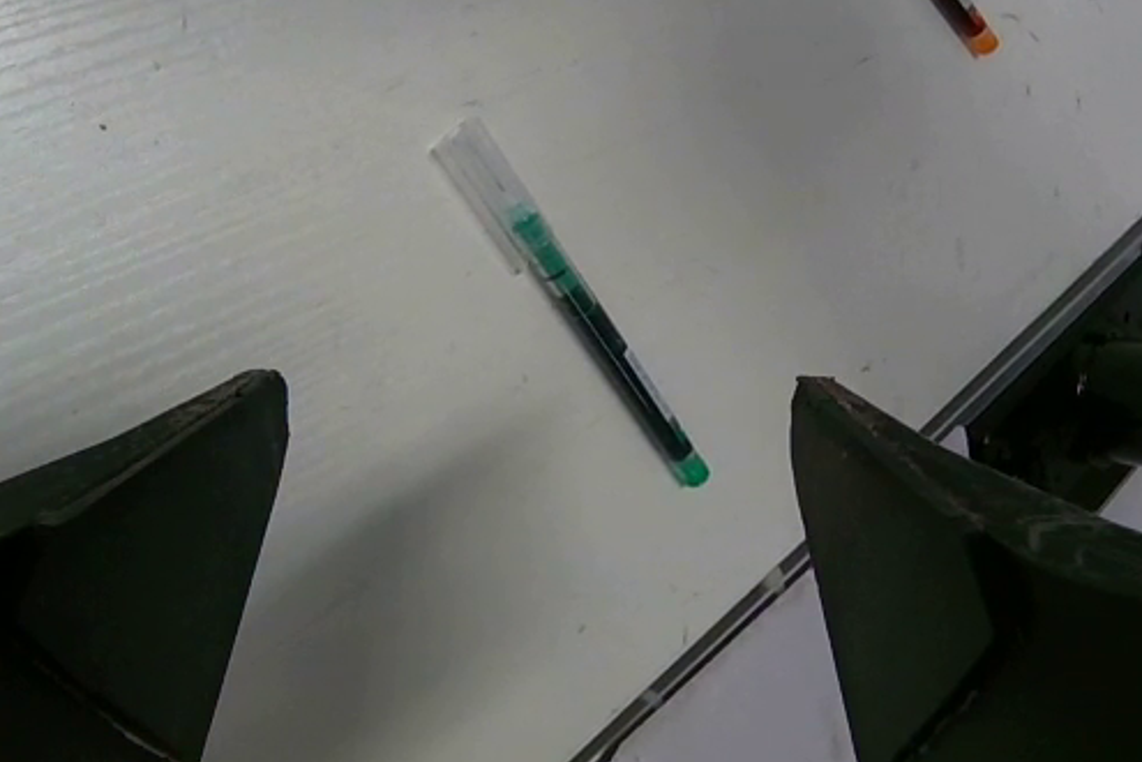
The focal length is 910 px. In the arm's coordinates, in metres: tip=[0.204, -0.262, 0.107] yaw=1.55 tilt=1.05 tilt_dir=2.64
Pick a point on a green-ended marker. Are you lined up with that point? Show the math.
Green-ended marker: at (469, 155)
Spot straight below the gripper: (307, 356)
Error right in the image ≈ 0.045 m
Error up in the image ≈ 0.053 m
Image right, in the arm's axes = (cos(yaw), sin(yaw)) = (cos(1.55), sin(1.55)) = (0.021, 1.000)
Image up, in the arm's axes = (-sin(yaw), cos(yaw)) = (-1.000, 0.021)
Move = error right × image right + error up × image up = 0.045 × (0.021, 1.000) + 0.053 × (-1.000, 0.021) = (-0.052, 0.046) m
Target = tip + move = (0.204, -0.262) + (-0.052, 0.046) = (0.152, -0.216) m
Length of the move = √((-0.052)² + 0.046²) = 0.069 m
Lined up (within 0.02 m)? 0.069 ≥ 0.02, so no
